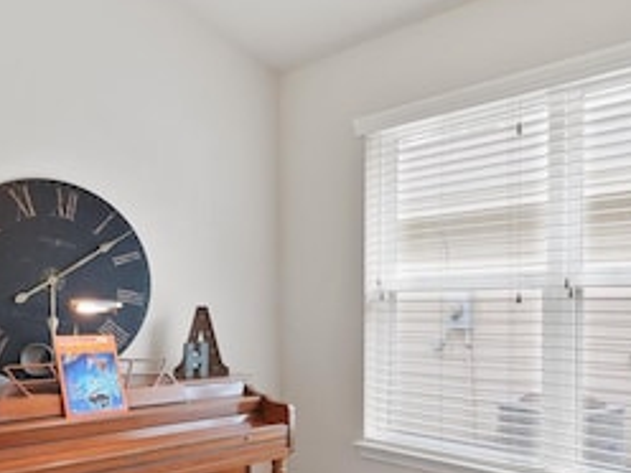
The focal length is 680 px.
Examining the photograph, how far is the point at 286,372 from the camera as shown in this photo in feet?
11.6

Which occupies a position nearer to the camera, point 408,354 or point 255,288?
point 408,354

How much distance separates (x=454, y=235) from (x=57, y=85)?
173cm

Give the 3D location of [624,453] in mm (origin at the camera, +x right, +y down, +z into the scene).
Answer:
(1067, 755, 2238)

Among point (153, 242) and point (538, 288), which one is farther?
point (153, 242)

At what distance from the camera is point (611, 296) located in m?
2.32

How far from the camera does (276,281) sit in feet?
11.9

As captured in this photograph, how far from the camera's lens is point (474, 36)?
2.86 meters

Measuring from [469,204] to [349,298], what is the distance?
0.77 metres

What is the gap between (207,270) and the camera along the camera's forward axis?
10.9ft

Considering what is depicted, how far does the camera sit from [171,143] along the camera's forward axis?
3242mm

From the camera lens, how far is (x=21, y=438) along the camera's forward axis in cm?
224

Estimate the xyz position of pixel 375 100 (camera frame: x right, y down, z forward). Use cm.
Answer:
(28, -60, 323)

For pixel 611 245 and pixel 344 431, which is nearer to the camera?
pixel 611 245

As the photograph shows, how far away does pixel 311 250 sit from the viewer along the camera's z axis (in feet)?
11.4

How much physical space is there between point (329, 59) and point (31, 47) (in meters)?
1.36

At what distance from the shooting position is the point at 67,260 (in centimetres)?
282

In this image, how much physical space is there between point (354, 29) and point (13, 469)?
2.31m

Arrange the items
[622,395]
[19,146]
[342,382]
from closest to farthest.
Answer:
1. [622,395]
2. [19,146]
3. [342,382]

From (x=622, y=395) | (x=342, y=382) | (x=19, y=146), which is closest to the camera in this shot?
(x=622, y=395)

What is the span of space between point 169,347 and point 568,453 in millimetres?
1792

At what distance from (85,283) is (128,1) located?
1249mm

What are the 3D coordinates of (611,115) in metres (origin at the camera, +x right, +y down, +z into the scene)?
(1.03, -0.40, 2.40)
